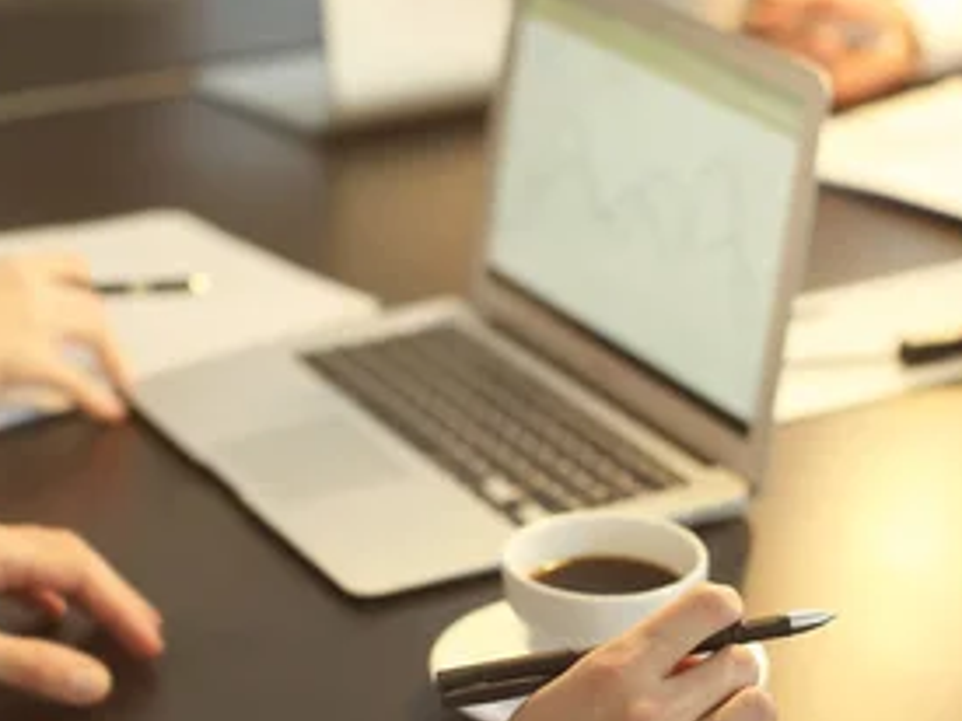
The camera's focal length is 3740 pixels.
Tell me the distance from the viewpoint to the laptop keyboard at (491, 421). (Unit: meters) Approximately 1.795 m
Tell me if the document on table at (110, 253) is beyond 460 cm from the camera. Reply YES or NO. NO
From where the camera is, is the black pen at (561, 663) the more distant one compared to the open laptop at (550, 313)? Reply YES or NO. NO
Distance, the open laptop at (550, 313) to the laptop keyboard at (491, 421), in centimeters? Approximately 7.7 cm
